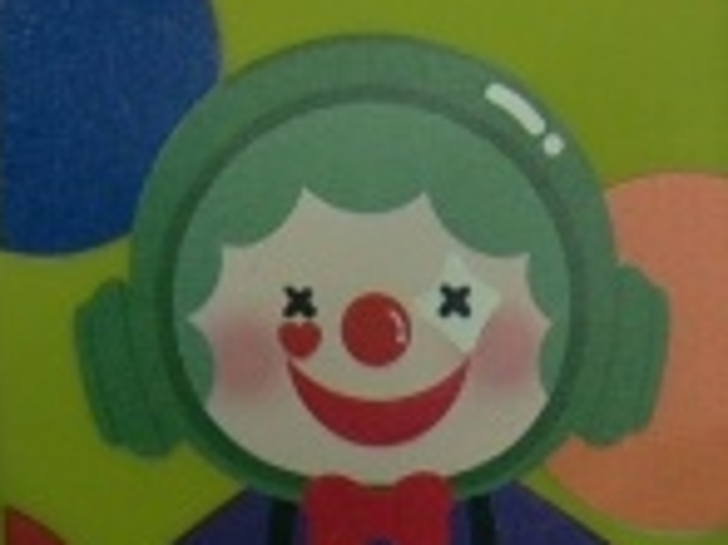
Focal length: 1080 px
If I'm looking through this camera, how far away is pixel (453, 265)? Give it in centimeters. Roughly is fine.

~8 centimeters

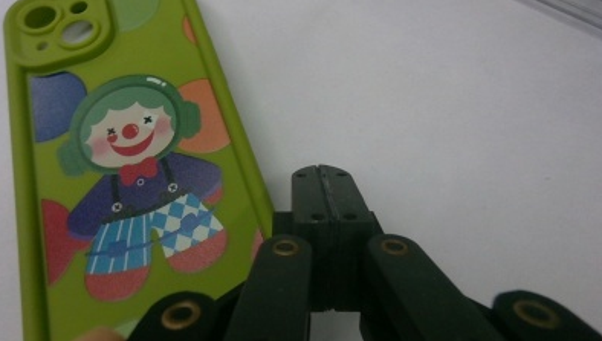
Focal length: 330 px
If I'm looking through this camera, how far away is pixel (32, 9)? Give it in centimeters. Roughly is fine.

~14 centimeters

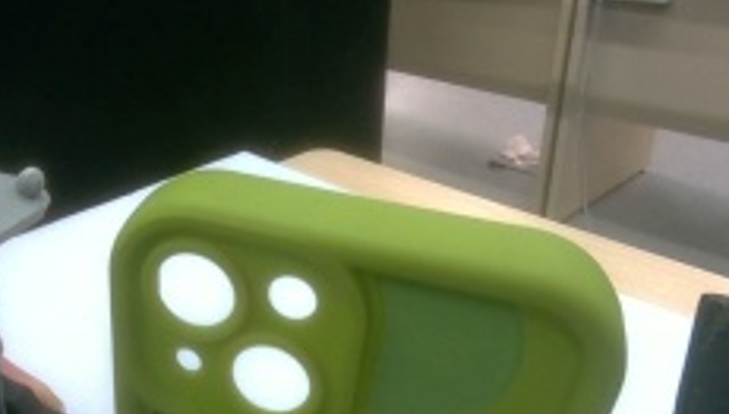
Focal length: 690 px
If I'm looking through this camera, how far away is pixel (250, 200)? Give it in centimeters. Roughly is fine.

~8 centimeters

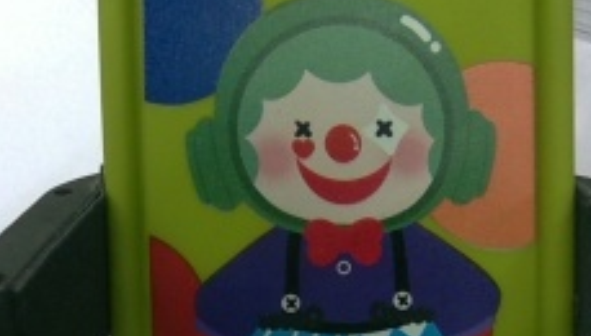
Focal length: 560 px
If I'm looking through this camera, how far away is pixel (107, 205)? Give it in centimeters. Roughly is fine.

~8 centimeters

